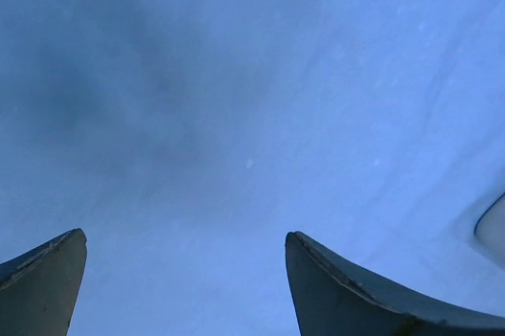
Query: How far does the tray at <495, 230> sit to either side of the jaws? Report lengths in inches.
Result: Right: 10.2 inches.
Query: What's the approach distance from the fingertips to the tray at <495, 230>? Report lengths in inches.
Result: 3.9 inches.
